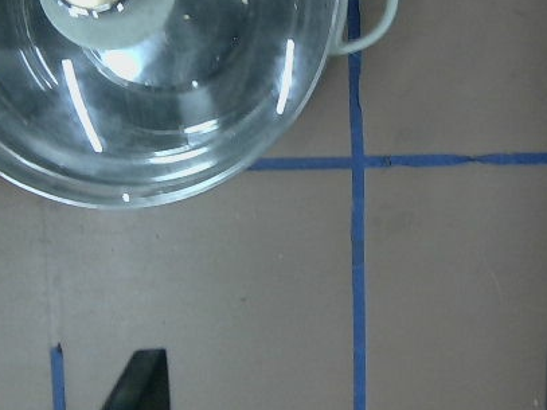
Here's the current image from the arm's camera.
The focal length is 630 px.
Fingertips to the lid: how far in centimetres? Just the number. 20.6
